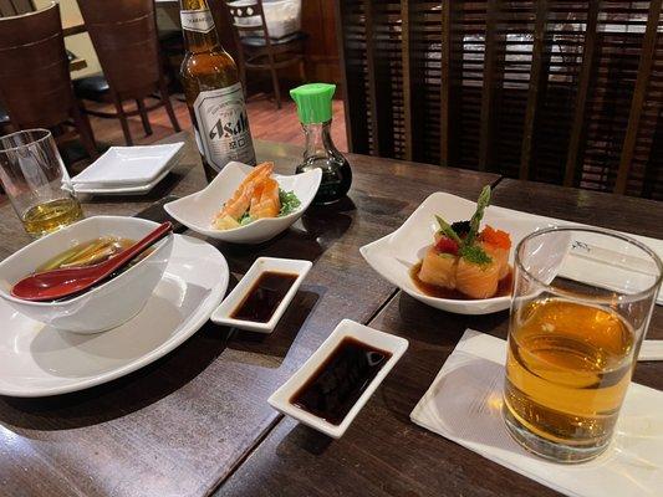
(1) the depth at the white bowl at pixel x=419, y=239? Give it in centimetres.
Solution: 56.5 centimetres
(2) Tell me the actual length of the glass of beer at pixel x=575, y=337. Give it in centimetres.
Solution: 13.0 centimetres
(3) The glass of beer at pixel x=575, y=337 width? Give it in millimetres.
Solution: 72 millimetres
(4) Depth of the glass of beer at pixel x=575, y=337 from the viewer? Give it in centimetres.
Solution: 40.7 centimetres
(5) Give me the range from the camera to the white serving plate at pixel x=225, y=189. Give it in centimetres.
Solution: 66.2 centimetres
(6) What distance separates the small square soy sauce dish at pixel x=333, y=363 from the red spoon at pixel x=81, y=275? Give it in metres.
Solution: 0.187 metres
